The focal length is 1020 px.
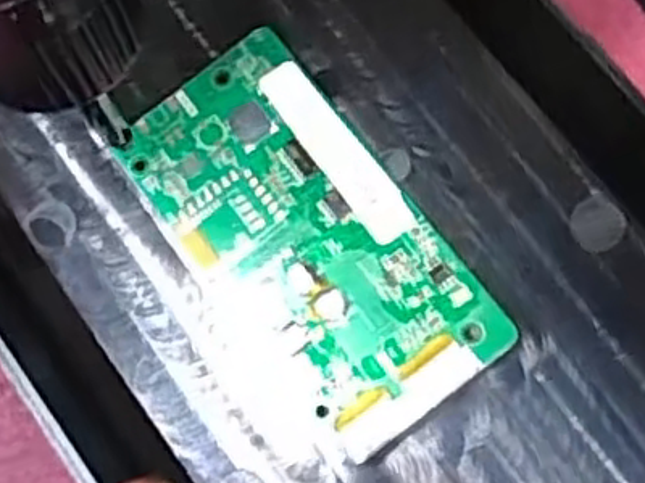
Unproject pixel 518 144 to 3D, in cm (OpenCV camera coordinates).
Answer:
(4.6, -2.3, 23.9)

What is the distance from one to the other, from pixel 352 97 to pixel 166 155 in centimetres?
4.6

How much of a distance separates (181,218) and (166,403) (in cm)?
4.3

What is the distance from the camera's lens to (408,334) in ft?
0.74

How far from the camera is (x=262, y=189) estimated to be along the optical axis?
236 mm

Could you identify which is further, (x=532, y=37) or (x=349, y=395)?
(x=532, y=37)

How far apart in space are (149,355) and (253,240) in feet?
0.12

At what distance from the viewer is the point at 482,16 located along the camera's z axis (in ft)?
0.83

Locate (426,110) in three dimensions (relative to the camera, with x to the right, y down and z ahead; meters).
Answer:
(0.025, -0.031, 0.244)

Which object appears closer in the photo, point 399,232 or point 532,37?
point 399,232

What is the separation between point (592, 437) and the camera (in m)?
0.22

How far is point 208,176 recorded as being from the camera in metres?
0.24

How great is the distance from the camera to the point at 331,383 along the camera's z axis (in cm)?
22.7

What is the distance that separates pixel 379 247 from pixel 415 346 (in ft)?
0.08

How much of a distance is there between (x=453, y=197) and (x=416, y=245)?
0.02m

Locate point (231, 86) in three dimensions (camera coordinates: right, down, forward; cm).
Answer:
(-2.2, -3.7, 24.2)

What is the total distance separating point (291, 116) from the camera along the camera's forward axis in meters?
0.24

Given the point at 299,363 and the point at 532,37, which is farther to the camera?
the point at 532,37

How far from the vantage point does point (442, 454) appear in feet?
0.74

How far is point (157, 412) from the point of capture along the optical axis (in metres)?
0.23

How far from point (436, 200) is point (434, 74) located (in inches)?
1.25
